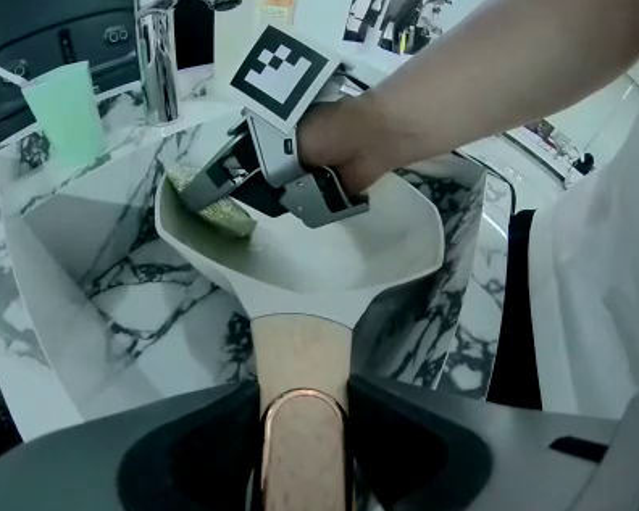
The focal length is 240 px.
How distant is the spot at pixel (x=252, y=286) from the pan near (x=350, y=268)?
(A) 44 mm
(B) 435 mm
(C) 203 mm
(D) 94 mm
(C)
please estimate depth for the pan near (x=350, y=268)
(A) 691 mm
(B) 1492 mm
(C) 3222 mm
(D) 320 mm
(D)
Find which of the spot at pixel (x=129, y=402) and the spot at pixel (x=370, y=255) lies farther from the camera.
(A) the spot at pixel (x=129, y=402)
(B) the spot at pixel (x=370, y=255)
(B)
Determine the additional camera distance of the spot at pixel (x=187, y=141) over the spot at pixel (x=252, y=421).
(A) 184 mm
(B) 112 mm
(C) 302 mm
(A)
